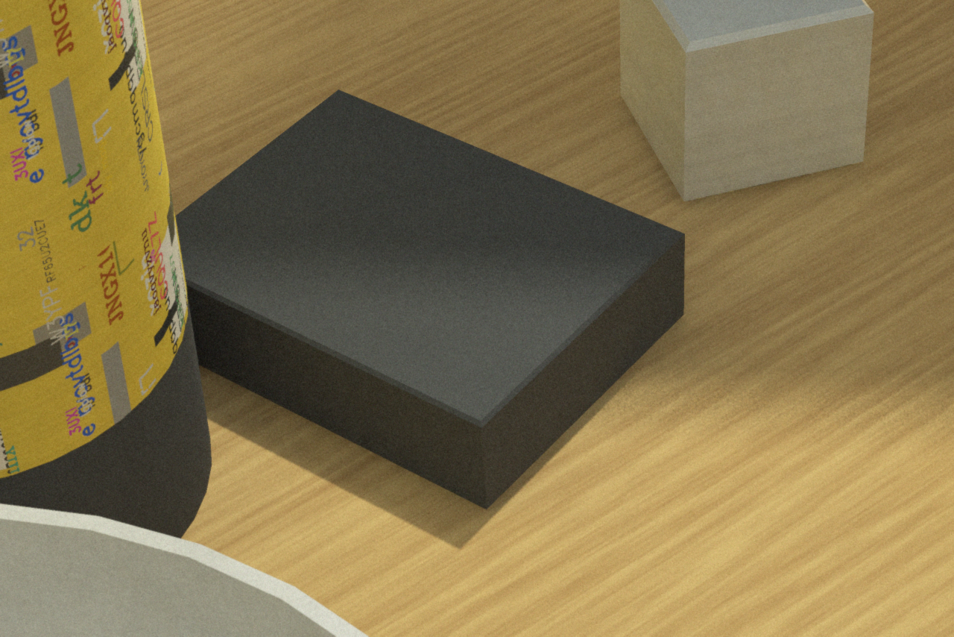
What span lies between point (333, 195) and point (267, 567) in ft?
0.291

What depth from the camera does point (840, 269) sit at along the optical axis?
1.734ft

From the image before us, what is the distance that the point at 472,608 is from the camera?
18.08 inches

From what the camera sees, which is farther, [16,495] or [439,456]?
[439,456]

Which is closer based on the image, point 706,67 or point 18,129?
point 18,129

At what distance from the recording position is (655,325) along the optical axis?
1.670 feet

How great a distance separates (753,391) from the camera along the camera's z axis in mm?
501

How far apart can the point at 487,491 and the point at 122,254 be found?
3.60 inches

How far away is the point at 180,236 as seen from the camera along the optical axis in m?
0.510

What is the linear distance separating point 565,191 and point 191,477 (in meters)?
0.102

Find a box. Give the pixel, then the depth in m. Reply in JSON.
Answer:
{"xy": [422, 292], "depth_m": 0.493}

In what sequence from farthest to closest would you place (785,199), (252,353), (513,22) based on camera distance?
1. (513,22)
2. (785,199)
3. (252,353)

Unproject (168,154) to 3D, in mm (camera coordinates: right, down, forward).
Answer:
(-72, -38, 571)

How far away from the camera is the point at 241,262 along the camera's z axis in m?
0.502

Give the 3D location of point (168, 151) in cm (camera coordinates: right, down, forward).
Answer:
(-7.2, -3.9, 57.2)

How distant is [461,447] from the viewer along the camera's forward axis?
471mm

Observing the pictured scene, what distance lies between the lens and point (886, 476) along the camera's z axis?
481mm

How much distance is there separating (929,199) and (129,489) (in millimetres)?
197
